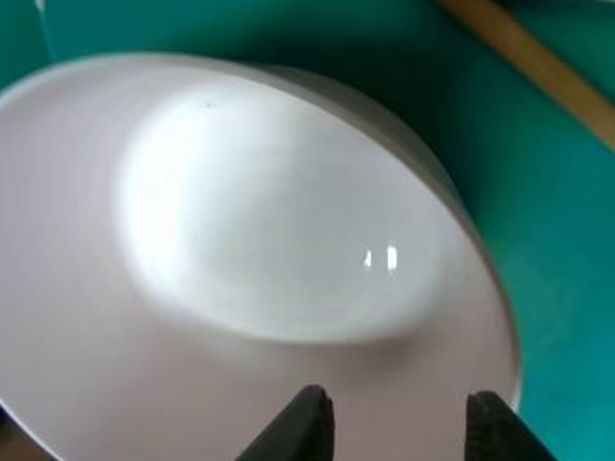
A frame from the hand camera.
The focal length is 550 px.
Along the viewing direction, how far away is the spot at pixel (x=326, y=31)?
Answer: I'd say 0.127 metres.
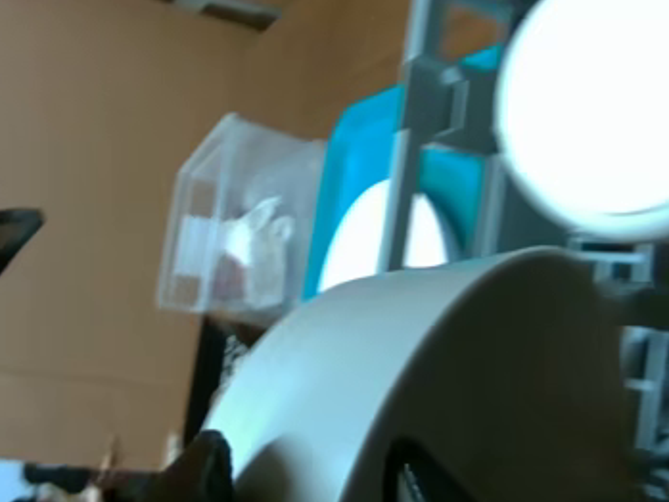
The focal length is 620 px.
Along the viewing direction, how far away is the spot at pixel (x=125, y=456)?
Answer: I'd say 1.083 metres.
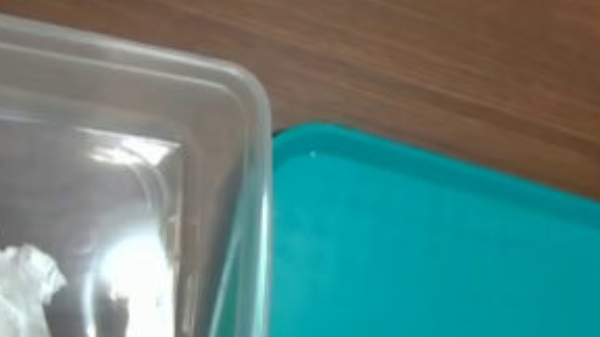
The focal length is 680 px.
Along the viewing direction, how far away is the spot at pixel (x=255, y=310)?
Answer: I'd say 0.255 metres.
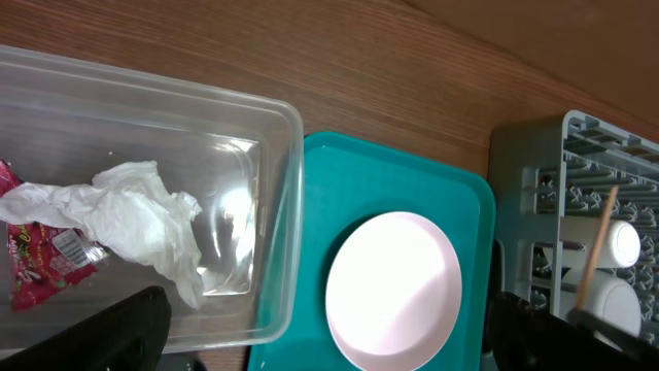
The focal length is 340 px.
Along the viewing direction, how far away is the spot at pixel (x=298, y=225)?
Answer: I'd say 0.260 metres.
